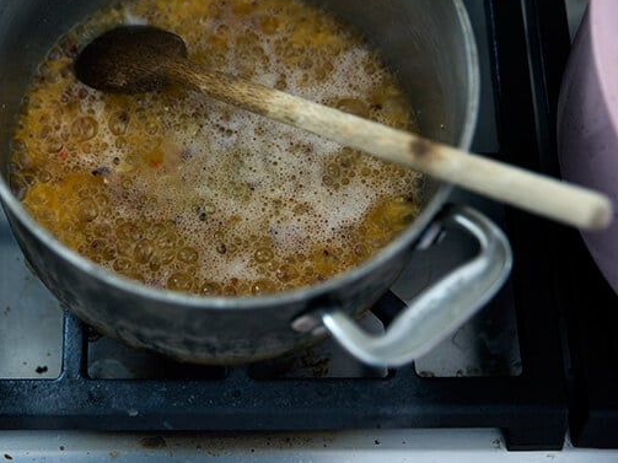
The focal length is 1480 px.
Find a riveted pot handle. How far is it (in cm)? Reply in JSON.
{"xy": [430, 302], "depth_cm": 67.6}
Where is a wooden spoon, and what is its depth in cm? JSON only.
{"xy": [388, 144], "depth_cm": 71.9}
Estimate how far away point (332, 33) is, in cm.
88.3
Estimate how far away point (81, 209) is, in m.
0.829
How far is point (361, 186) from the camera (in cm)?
83.6
